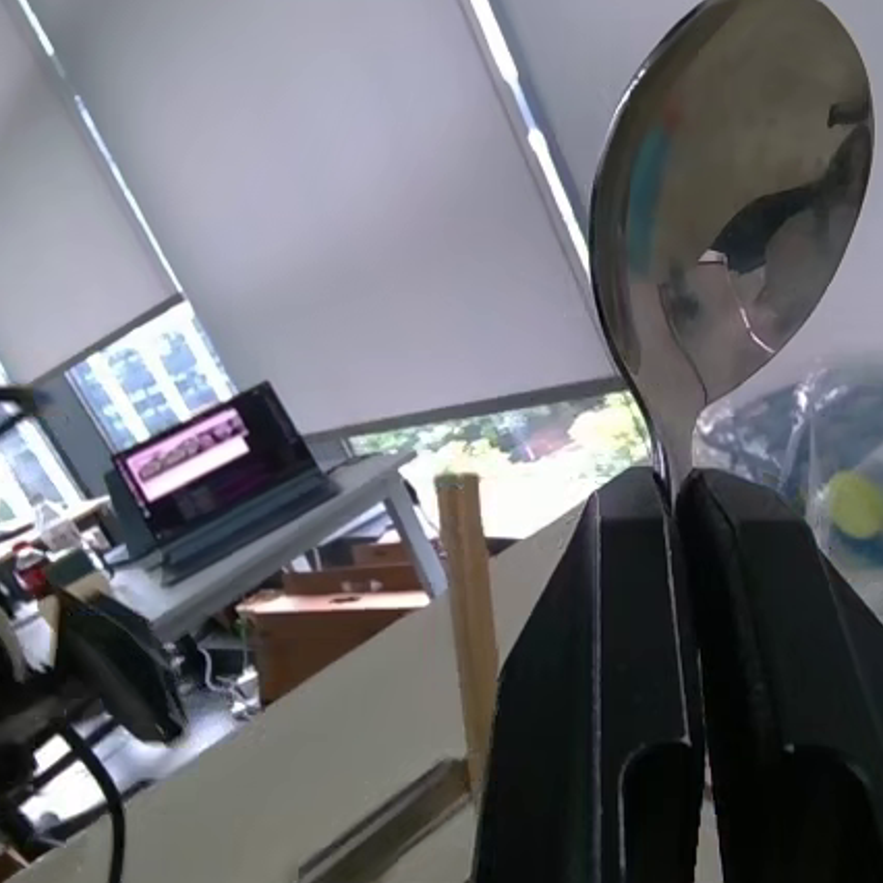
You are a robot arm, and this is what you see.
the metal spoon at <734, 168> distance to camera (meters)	0.105
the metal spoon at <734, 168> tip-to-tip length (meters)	0.054
